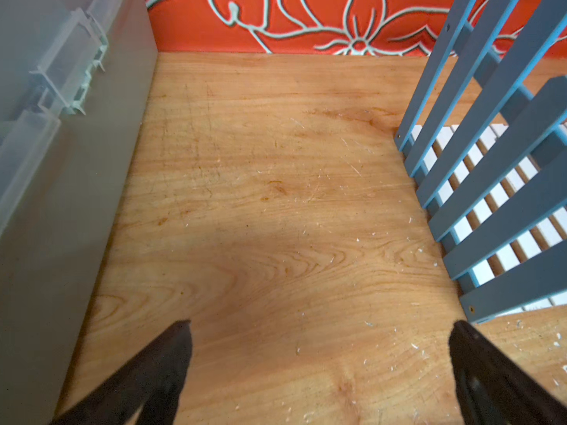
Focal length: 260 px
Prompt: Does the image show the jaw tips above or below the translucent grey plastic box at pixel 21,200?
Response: below

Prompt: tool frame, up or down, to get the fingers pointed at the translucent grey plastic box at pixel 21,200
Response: up

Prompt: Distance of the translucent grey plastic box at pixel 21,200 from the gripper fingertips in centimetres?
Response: 16.3

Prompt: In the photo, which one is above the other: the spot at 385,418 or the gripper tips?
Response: the gripper tips

